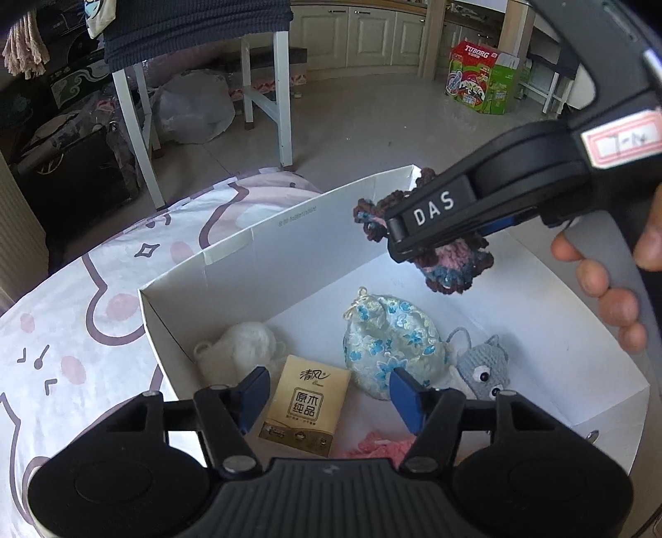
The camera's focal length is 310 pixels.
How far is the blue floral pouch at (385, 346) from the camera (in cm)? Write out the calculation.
True span ≈ 9.2 cm
Edge pixels: (348, 323), (437, 378)
Span in pixels = √((437 − 348)² + (378 − 323)²) = 105 px
Distance = focal length × true span ÷ span in pixels = 310 × 9.2 ÷ 105 = 27.2 cm
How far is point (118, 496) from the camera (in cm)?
4.1
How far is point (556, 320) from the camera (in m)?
0.214
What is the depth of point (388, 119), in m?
1.005
